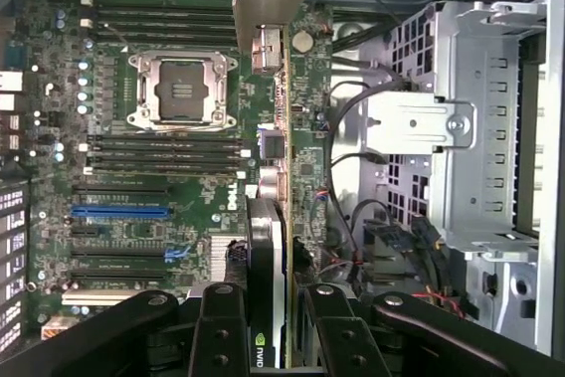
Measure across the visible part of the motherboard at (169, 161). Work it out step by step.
True span ≈ 28.7 cm
Opposite edges: (21, 159), (322, 165)
Span in the image = sqrt((322 - 21)^2 + (165 - 159)^2) = 301 px
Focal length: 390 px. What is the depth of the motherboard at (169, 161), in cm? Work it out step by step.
Distance from the camera = focal length * true span / span in the image = 390 * 28.7 / 301 = 37.2 cm
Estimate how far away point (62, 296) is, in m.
0.372
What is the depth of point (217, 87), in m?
0.373
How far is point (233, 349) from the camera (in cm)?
7.7
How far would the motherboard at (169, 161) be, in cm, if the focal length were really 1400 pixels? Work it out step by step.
Distance from the camera = focal length * true span / span in the image = 1400 * 28.7 / 301 = 133.5 cm
